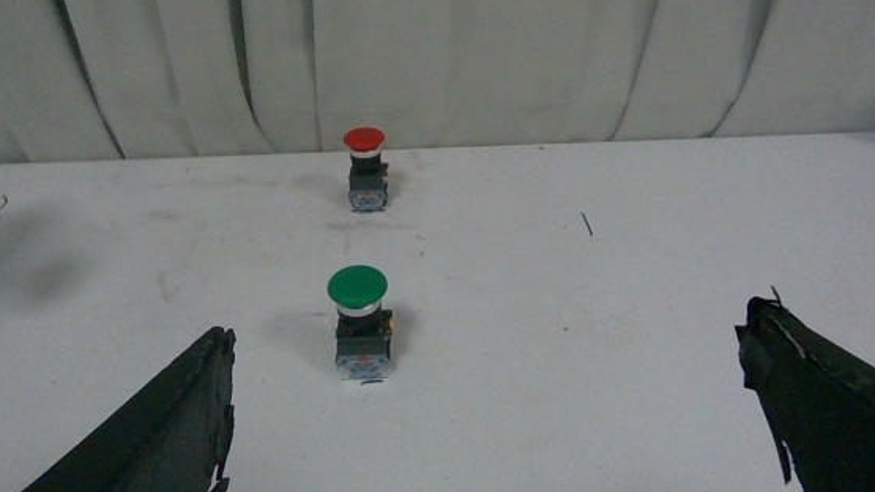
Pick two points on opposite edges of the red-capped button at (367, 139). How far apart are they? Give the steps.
True size ≈ 3.6 cm
Edges: (344, 139), (383, 139)
Size in pixels = 383 - 344 = 39 px
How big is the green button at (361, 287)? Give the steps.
True size ≈ 3.7 cm
Edges: (328, 287), (387, 287)
Size in pixels = 387 - 328 = 59 px
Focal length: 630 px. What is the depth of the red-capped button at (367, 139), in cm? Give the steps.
Distance = focal length × true size / size in pixels = 630 × 3.6 / 39 = 58.2 cm
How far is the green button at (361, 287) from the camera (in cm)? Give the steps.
Distance = focal length × true size / size in pixels = 630 × 3.7 / 59 = 39.5 cm
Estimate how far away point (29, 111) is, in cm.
66.4
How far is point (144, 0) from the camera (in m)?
0.600
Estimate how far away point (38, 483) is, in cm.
7.2
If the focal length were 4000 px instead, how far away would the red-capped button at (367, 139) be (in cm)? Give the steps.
Distance = focal length × true size / size in pixels = 4000 × 3.6 / 39 = 369.2 cm
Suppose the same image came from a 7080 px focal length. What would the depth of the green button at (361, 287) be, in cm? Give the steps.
Distance = focal length × true size / size in pixels = 7080 × 3.7 / 59 = 444.0 cm
